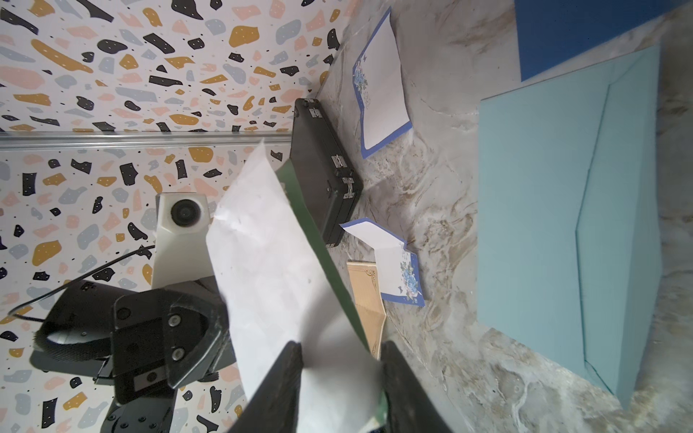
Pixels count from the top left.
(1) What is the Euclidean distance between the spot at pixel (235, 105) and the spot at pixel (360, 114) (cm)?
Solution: That's roughly 37.6 centimeters.
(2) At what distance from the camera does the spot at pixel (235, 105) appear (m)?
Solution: I'd estimate 0.634 meters.
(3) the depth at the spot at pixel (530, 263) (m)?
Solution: That's 0.220 meters.
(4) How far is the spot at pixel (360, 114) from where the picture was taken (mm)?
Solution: Its depth is about 447 millimeters.
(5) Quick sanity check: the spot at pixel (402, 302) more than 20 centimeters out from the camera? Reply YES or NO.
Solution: YES
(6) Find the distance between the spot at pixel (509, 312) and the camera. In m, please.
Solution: 0.243 meters or so.
